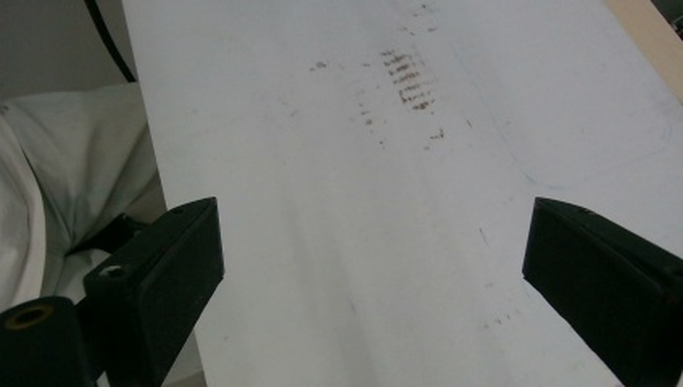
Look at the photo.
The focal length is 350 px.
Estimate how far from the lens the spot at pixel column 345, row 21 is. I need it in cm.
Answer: 35.5cm
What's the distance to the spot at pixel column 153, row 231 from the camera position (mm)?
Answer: 76mm
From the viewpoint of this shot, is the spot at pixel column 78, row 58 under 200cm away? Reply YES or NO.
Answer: YES
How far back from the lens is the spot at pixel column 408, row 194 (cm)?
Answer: 29.9cm
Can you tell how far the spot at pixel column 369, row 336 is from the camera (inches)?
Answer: 10.2in
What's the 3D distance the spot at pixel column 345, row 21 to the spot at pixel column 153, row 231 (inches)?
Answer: 13.2in
